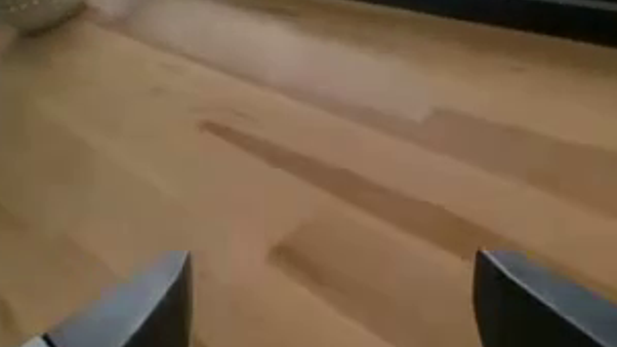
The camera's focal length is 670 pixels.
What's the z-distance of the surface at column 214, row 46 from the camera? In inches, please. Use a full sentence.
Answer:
From where the picture was taken, the surface at column 214, row 46 is about 18 inches away.
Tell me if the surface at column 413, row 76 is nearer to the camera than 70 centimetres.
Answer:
yes
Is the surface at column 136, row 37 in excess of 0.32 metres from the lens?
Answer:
yes
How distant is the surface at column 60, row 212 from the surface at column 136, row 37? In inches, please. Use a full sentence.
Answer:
The actual distance between the surface at column 136, row 37 and the surface at column 60, row 212 is close to 8 inches.
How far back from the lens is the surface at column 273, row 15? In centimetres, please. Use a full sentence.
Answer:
The depth of the surface at column 273, row 15 is 46 centimetres.
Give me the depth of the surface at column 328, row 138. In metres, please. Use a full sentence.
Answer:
From where the picture was taken, the surface at column 328, row 138 is about 0.34 metres away.
